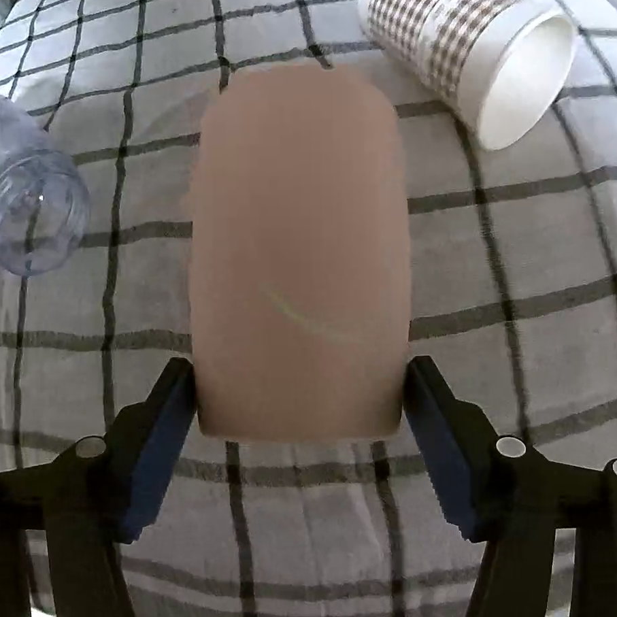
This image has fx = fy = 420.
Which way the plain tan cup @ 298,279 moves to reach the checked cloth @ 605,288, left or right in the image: right.
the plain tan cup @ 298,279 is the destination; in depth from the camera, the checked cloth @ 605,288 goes closer
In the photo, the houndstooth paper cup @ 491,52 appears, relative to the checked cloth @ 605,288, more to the left.
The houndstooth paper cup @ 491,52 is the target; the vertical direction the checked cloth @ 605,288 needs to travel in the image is up.
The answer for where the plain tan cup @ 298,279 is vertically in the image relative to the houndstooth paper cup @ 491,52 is down.
